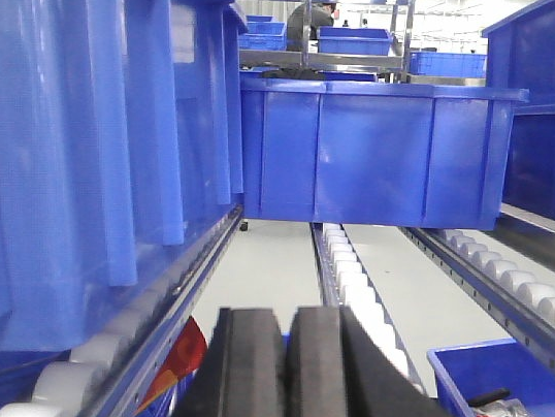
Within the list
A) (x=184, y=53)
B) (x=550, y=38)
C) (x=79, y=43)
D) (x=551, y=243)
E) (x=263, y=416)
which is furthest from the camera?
(x=550, y=38)

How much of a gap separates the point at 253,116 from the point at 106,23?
41.4 cm

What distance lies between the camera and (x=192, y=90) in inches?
14.76

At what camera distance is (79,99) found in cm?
20.6

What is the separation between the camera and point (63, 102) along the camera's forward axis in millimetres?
199

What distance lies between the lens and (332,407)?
81 mm

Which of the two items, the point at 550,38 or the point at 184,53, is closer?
the point at 184,53

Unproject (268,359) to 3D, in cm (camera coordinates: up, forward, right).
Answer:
(-2.7, 9.1, -0.2)

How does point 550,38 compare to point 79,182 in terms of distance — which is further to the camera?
point 550,38

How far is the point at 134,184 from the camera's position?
250 mm

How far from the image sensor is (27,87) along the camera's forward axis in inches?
7.44

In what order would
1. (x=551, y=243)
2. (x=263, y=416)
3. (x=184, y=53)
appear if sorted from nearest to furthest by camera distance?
1. (x=263, y=416)
2. (x=184, y=53)
3. (x=551, y=243)

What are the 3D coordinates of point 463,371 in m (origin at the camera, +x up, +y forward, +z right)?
(-0.344, 1.092, 0.394)

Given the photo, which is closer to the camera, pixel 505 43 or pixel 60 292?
pixel 60 292

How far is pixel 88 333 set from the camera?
21.8cm

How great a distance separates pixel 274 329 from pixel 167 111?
197 millimetres

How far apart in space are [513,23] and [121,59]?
842 millimetres

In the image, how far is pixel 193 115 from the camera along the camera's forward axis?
0.378 m

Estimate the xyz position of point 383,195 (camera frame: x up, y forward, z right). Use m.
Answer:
(0.016, 0.627, 0.130)

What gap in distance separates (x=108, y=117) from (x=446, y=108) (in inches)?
18.76

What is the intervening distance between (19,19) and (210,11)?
0.240m

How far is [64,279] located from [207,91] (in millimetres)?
251

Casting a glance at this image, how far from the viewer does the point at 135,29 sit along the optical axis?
248 mm
